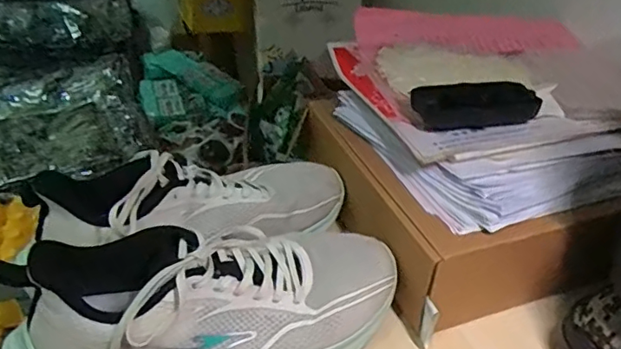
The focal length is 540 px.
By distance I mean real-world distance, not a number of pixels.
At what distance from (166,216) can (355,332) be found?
0.558ft

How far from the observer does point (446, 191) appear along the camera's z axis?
0.441 metres

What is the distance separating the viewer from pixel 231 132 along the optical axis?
1.304 metres

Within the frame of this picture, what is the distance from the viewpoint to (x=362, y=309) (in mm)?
401

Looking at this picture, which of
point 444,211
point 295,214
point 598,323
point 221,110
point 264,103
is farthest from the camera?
point 221,110

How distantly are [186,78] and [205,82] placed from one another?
0.062 meters

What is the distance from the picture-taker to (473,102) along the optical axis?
1.578 feet

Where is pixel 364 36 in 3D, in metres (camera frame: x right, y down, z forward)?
(0.061, -0.155, 0.610)

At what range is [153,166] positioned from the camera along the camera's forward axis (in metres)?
0.443

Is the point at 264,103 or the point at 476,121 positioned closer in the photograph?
the point at 476,121

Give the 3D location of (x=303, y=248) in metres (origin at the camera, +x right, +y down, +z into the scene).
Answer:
(-0.005, 0.059, 0.429)

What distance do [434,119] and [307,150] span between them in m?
0.146

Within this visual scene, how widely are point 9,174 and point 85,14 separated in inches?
28.17

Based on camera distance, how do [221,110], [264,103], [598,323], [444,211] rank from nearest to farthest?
[598,323]
[444,211]
[264,103]
[221,110]

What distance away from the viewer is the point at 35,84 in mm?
1388

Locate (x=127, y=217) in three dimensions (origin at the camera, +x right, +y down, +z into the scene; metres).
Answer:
(-0.139, 0.032, 0.409)

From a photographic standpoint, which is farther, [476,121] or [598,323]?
[476,121]

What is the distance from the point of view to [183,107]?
141.5cm

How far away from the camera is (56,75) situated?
4.696ft

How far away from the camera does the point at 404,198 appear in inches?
17.86

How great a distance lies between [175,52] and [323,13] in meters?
0.661

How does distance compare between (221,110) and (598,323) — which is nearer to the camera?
(598,323)

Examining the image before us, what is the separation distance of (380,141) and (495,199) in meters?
0.128
